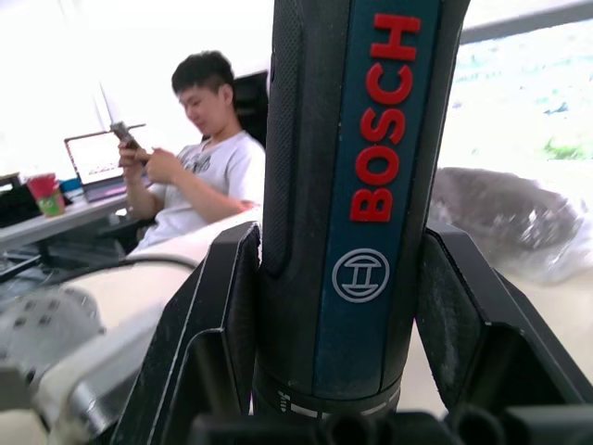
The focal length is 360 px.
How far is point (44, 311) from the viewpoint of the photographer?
0.197m

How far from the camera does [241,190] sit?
100.8 cm

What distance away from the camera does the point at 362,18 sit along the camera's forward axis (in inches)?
2.31

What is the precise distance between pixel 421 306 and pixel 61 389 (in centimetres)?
12.3

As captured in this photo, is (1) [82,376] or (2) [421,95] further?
(1) [82,376]

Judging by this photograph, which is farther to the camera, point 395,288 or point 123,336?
point 123,336

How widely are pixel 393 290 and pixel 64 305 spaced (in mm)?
202

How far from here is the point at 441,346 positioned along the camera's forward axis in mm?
71

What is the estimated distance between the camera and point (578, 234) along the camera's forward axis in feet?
1.209

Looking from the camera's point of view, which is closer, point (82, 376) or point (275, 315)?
point (275, 315)

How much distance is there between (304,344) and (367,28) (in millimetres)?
62

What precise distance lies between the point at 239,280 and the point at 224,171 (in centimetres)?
103.7

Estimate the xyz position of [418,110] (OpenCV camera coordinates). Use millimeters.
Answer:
(21, -19, 64)

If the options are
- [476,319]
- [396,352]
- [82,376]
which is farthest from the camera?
[82,376]

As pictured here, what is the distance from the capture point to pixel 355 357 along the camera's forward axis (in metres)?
0.079

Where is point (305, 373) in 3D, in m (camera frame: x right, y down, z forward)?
(0.002, 0.034, 0.080)

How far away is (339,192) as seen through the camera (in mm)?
66

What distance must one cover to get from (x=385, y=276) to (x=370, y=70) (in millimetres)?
39

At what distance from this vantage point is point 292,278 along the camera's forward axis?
75mm

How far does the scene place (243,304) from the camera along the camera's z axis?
72mm

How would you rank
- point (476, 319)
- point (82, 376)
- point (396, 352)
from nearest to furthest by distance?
point (476, 319) < point (396, 352) < point (82, 376)

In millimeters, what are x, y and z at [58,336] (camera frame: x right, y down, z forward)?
(-119, 58, 180)
